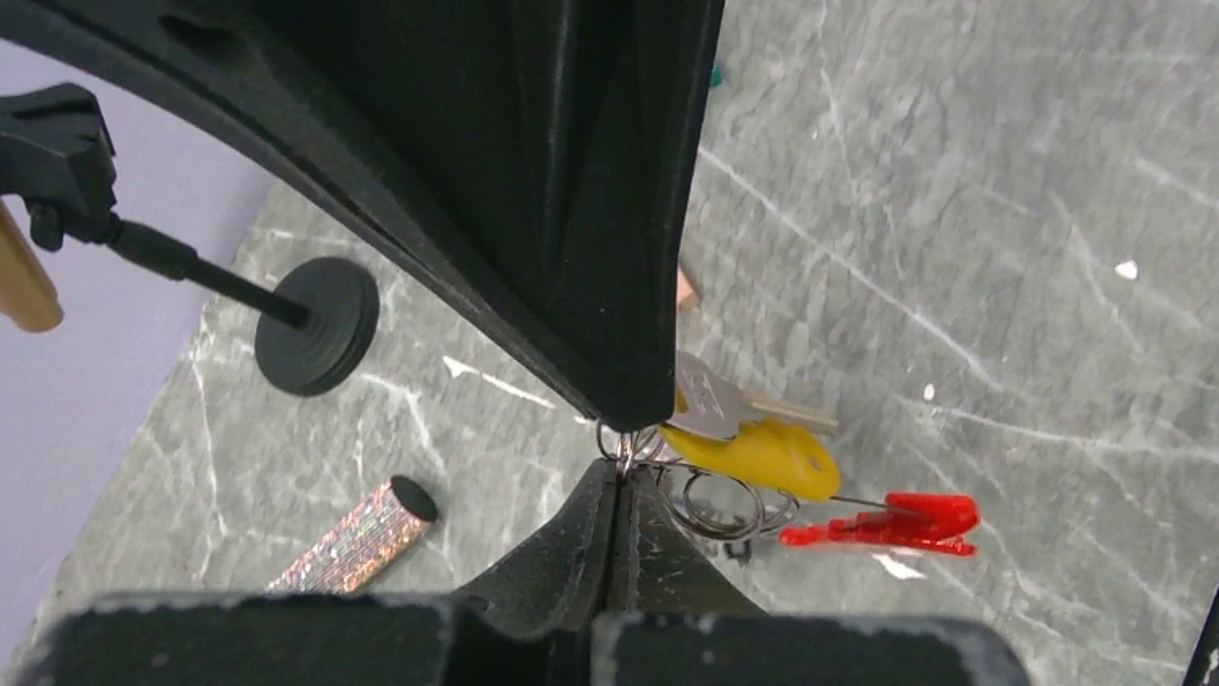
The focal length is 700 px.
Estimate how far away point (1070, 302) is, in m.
0.34
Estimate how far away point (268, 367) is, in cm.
52.3
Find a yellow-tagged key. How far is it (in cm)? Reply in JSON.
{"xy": [778, 458], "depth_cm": 14.5}
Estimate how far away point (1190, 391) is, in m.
0.31
